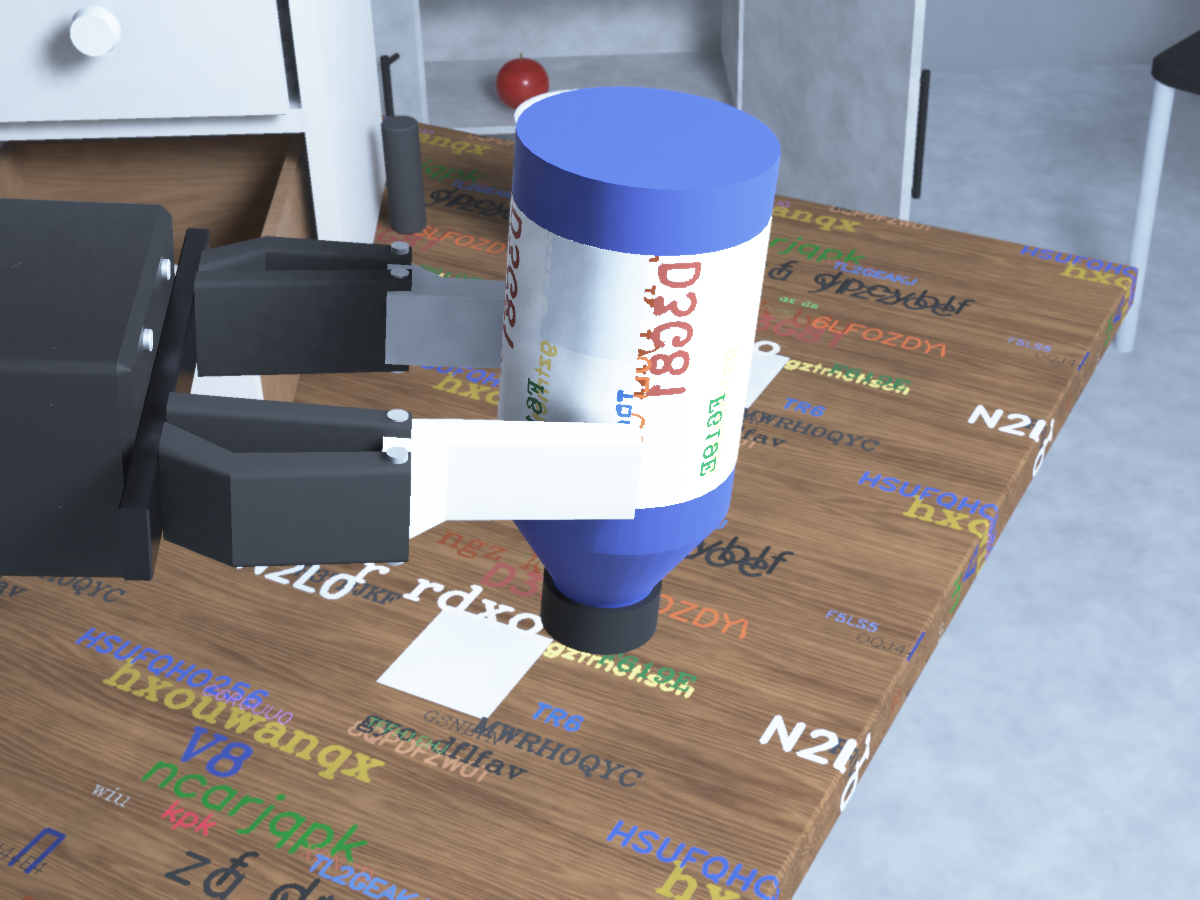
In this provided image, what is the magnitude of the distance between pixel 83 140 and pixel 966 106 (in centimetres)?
265.3

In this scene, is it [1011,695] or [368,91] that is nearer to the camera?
[368,91]

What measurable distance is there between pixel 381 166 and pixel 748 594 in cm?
54.2

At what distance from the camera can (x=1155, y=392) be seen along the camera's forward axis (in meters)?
2.663

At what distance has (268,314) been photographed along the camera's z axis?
44.0 centimetres

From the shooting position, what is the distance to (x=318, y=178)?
3.610 feet

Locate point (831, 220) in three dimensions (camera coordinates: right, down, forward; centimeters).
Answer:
(16.3, -16.2, 128.2)

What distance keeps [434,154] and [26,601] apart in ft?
1.861

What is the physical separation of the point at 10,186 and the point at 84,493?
0.807m

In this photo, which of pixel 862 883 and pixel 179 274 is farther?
pixel 862 883

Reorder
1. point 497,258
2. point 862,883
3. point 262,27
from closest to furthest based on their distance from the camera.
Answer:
1. point 262,27
2. point 497,258
3. point 862,883

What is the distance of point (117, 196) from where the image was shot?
45.71 inches

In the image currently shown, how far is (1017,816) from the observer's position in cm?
196.4

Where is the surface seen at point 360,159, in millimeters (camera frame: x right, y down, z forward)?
(-160, -194, 1217)

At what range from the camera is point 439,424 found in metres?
0.393

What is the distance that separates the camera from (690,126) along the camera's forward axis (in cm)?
40.2

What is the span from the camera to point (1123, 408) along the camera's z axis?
2630mm
